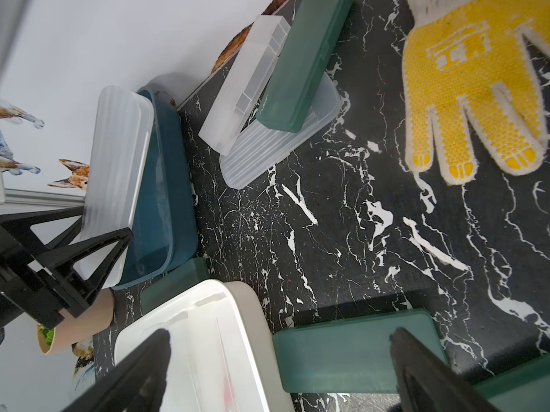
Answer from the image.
Tell me how far into the scene point x=41, y=255 sits, measured from the camera.
Answer: Measured from the camera, point x=41, y=255 is 0.20 m away.
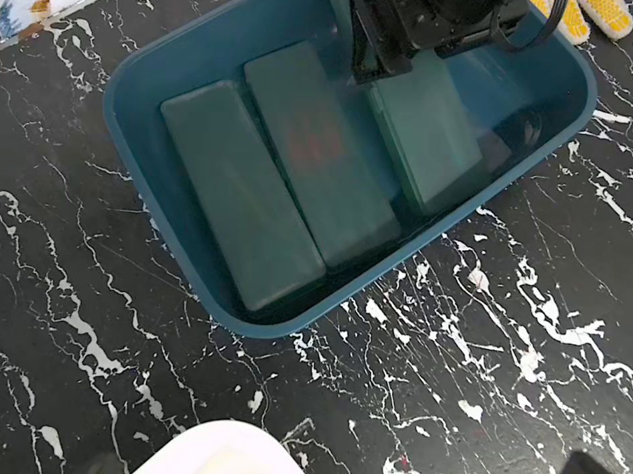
Tell me how far into the scene point x=527, y=125 sits, measured from the camera.
Answer: Measured from the camera, point x=527, y=125 is 0.40 m away.
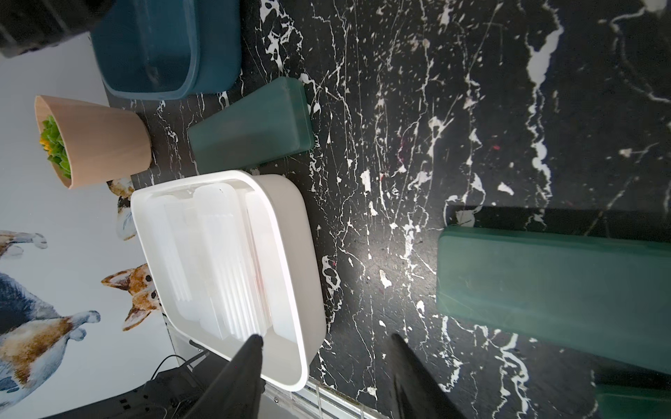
Tell me how far into the scene point x=220, y=397 sits, measured from the camera.
Answer: Measured from the camera, point x=220, y=397 is 0.06 m away.
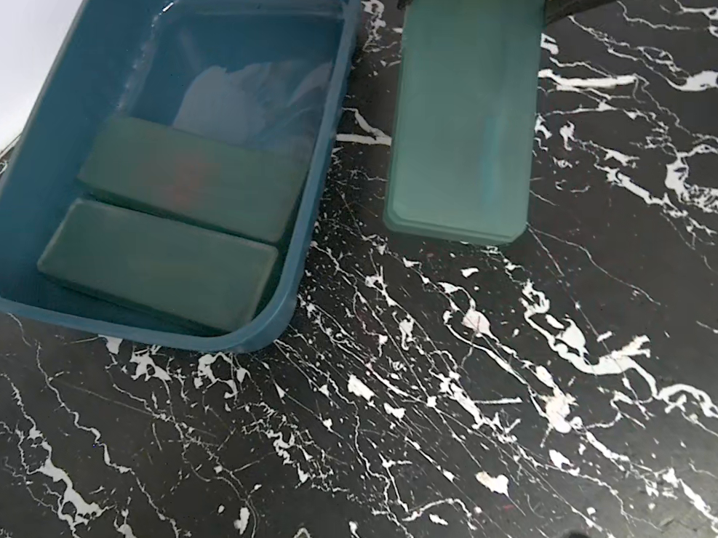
Tell me how far into the scene point x=4, y=268 sits, measured from the camera.
Answer: Measured from the camera, point x=4, y=268 is 0.34 m away.
